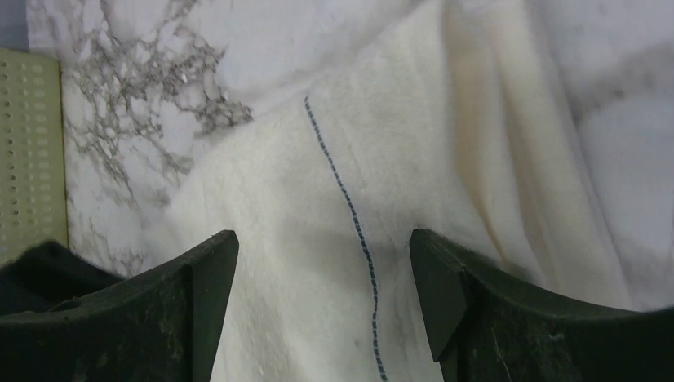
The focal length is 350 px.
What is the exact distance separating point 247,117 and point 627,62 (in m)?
0.187

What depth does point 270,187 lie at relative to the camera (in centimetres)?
19.7

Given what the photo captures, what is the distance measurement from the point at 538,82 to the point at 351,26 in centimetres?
8.9

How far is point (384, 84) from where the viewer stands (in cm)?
15.2

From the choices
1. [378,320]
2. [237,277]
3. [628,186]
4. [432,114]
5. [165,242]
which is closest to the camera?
[628,186]

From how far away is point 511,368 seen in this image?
6.6 cm

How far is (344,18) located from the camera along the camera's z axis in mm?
171

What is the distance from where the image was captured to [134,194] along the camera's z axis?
34.2 cm

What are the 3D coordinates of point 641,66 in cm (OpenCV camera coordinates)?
(9.2, -3.8, 10.4)

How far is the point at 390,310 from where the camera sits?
158mm

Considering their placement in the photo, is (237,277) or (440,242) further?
(237,277)

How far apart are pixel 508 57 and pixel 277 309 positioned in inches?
6.54

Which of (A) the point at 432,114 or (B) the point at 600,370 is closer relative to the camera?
(B) the point at 600,370

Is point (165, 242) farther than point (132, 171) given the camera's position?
No

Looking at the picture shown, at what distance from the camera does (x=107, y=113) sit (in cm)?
36.6

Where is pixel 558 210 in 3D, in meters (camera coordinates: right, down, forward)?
(0.076, 0.007, 0.119)

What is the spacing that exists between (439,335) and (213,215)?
0.542 ft

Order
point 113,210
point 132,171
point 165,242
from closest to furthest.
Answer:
1. point 165,242
2. point 132,171
3. point 113,210

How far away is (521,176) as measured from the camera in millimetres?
125

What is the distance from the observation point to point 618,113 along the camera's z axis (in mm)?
109

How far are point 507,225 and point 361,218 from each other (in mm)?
63

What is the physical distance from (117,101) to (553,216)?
0.384 metres

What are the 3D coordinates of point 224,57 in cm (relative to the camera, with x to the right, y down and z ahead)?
(-7.4, -8.8, 23.3)
